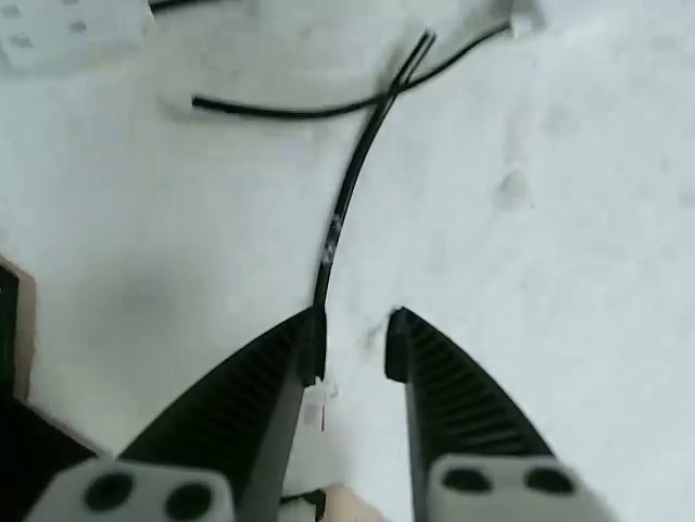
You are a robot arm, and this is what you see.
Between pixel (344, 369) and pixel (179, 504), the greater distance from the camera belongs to pixel (344, 369).
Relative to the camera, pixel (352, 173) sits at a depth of 211 mm.
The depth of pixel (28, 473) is 213 mm.
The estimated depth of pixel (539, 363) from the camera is 224 mm.
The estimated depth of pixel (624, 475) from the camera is 231 mm.
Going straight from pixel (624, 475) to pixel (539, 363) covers 70 mm.
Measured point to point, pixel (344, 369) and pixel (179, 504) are 153 mm apart.
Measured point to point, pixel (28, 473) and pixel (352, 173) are 193 mm apart.
